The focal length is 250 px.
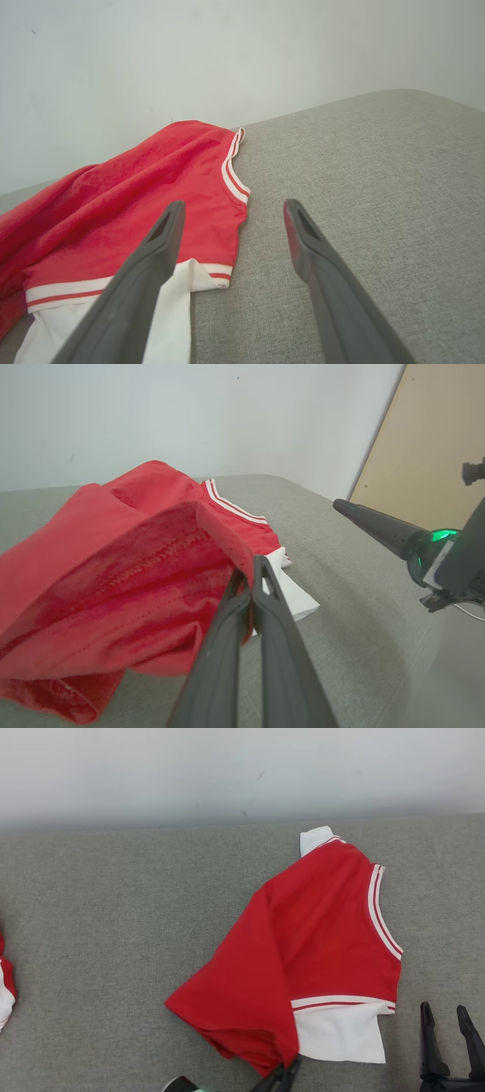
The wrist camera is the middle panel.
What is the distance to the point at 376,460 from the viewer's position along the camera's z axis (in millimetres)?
1381

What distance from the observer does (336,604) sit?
272 millimetres

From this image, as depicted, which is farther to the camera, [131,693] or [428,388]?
[428,388]

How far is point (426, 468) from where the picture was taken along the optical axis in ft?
3.81

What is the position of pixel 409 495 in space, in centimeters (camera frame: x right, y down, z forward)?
(87.2, -26.6, 124.4)

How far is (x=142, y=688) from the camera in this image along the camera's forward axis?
0.511 feet

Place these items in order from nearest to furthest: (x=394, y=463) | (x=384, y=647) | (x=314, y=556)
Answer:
1. (x=384, y=647)
2. (x=314, y=556)
3. (x=394, y=463)

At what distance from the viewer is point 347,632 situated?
0.790 ft

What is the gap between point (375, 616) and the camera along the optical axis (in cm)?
26.9

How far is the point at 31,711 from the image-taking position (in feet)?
0.43

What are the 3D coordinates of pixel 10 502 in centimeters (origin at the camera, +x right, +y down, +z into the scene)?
(-28.2, -5.3, 29.4)

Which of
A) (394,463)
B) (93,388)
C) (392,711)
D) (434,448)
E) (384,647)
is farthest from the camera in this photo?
(394,463)

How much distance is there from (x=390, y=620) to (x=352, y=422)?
3.726ft

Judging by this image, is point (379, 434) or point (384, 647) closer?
point (384, 647)

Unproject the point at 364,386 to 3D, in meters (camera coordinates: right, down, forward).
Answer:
(0.525, -0.690, 1.044)

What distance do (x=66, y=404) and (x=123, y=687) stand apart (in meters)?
0.52

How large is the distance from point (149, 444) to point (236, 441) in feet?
0.88

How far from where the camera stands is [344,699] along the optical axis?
181mm

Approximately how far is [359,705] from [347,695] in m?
0.01

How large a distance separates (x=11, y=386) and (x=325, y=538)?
1.879 ft

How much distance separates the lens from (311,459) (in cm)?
105.3

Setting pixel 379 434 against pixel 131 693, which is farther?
pixel 379 434

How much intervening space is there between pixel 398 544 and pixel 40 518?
0.36 m
